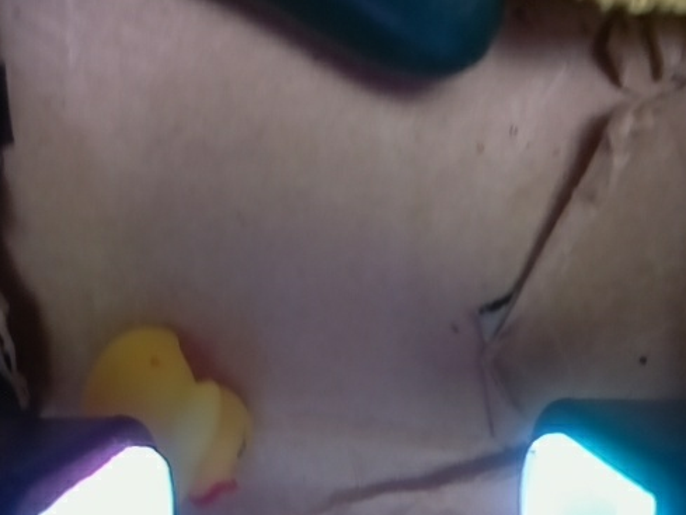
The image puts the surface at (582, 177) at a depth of 8.5 cm.
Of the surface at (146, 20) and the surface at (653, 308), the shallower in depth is the surface at (146, 20).
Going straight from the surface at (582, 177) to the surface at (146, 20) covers 8.0 cm.
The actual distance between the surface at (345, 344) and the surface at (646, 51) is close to 7.5 cm.
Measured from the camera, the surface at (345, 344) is 9.2 cm away.
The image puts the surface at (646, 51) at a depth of 7.9 cm.
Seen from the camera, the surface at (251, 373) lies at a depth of 9.2 cm.
